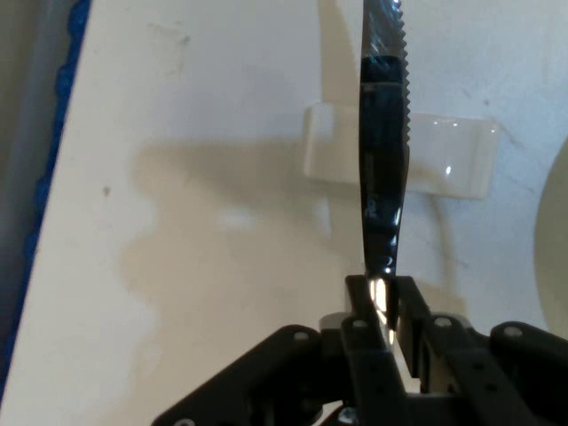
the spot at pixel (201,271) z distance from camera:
9.8 in.
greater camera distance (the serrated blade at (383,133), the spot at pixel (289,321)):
The spot at pixel (289,321).
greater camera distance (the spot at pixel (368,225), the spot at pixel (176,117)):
The spot at pixel (176,117).
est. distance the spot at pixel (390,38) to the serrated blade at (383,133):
1.2 in.
